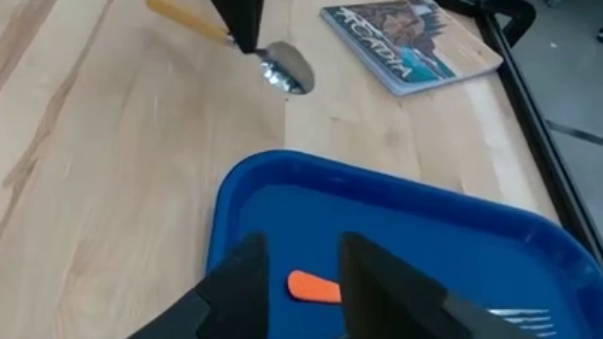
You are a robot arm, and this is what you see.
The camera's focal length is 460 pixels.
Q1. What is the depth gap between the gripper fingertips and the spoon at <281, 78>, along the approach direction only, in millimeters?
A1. 348

